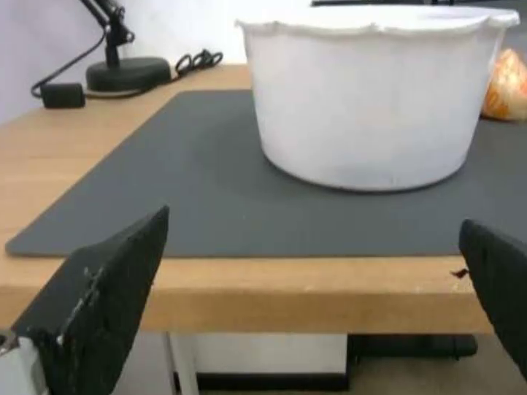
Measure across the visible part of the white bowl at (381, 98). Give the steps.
Real size ≈ 17.5 cm
Edge pixels: (252, 98), (483, 98)
Size in the image = 483 - 252 = 231 px
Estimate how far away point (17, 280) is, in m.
0.200
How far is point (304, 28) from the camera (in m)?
0.221
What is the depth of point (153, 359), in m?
1.051
